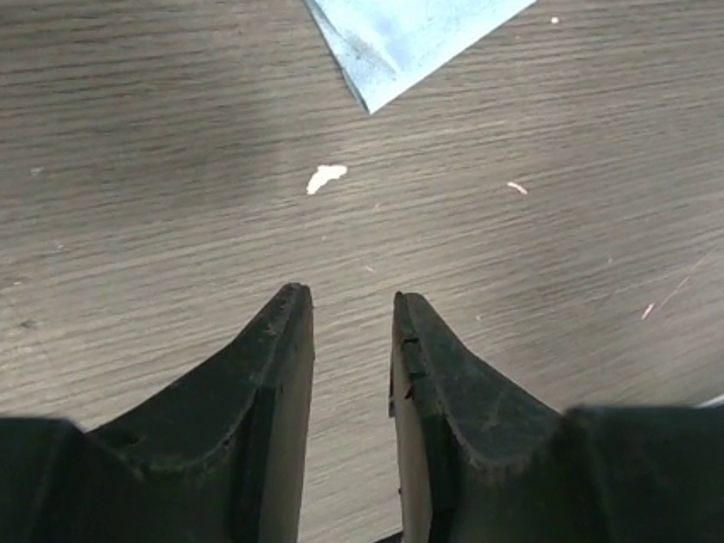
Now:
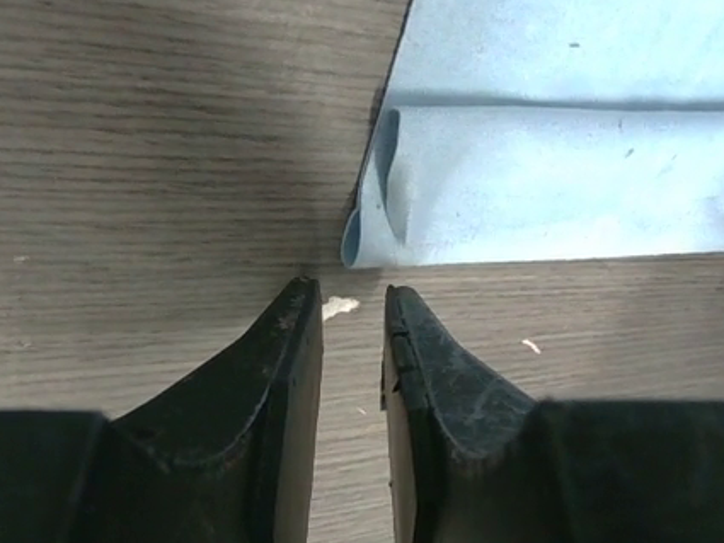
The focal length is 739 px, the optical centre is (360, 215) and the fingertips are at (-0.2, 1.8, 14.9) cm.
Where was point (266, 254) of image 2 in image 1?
[252, 134]
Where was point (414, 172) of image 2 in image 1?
[361, 23]
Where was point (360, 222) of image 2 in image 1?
[349, 75]
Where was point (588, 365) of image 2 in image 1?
[577, 198]
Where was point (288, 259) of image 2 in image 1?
[275, 136]
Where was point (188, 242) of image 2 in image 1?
[179, 134]
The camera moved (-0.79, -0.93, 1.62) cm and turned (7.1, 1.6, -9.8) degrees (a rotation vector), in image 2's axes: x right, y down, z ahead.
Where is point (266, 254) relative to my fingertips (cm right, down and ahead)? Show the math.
In image 1: (252, 134)
Lens distortion: small
Without the rotation = (252, 134) rotated by (-7.1, -1.6, 9.8) degrees = (239, 206)
Disparity in y = 206 - 254 = -48 px
Pixels from centre = 206 - 215 = -9 px
Depth = (focal length * move down - pixels from centre * move ahead) / disparity = (739 * (-0.93) - (-9) * 1.62) / (-48) = (-687.27 - (-14.58)) / (-48) = -672.69 / (-48) = 14.0 cm
Right of the camera = (x - centre x) * depth / focal length = (266 - 360) * 14.0 / 739 = -1.8 cm
Down from the camera = (y - centre y) * depth / focal length = (254 - 215) * 14.0 / 739 = 0.7 cm
From the fingertips = (right, down, depth) - fingertips = (-1.8, 0.7, 14.0) - (-0.2, 1.8, 14.9) = (-1.6, -1.1, -0.9) cm
If I closed now, would that point be between the fingertips? maybe
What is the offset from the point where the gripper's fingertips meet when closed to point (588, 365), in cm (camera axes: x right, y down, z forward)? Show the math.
In image 1: (577, 198)
Lens distortion: small
Without the rotation = (577, 198) rotated by (-7.1, -1.6, 9.8) degrees = (548, 325)
Disparity in x = 548 - 588 = -40 px
Pixels from centre = 548 - 360 = 188 px
Depth = (focal length * move right - pixels from centre * move ahead) / disparity = (739 * (-0.79) - 188 * 1.62) / (-40) = (-583.81 - 304.56) / (-40) = -888.37 / (-40) = 22.2 cm
Right of the camera = (x - centre x) * depth / focal length = (588 - 360) * 22.2 / 739 = 6.8 cm
Down from the camera = (y - centre y) * depth / focal length = (365 - 215) * 22.2 / 739 = 4.5 cm
From the fingertips = (right, down, depth) - fingertips = (6.8, 4.5, 22.2) - (-0.2, 1.8, 14.9) = (7.0, 2.7, 7.3) cm
If I closed now, would that point be between the fingertips? no
